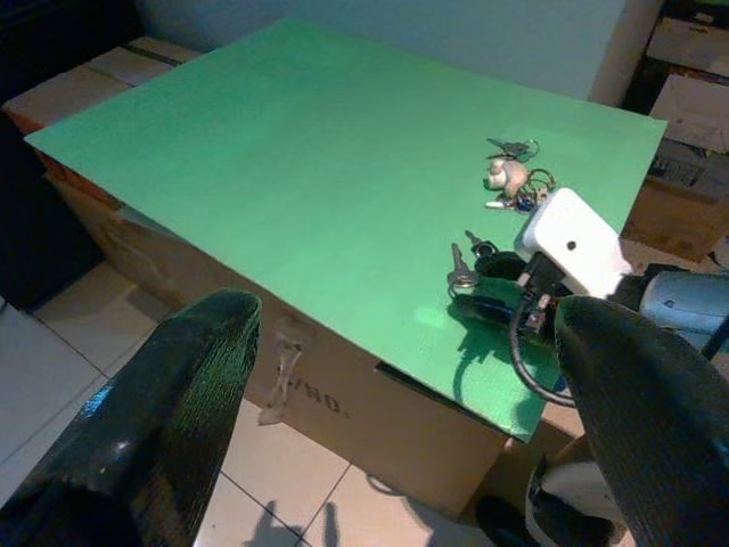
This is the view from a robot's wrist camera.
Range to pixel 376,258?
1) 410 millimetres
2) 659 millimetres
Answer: 1) 410 millimetres
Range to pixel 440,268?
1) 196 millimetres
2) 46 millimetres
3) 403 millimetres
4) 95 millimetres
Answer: 3) 403 millimetres
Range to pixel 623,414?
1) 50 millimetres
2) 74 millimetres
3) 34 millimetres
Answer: 2) 74 millimetres
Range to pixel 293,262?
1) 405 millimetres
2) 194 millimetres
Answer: 1) 405 millimetres
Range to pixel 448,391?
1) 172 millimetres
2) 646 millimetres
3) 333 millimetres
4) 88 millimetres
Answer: 3) 333 millimetres
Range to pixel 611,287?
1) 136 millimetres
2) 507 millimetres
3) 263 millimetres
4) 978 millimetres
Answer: 3) 263 millimetres
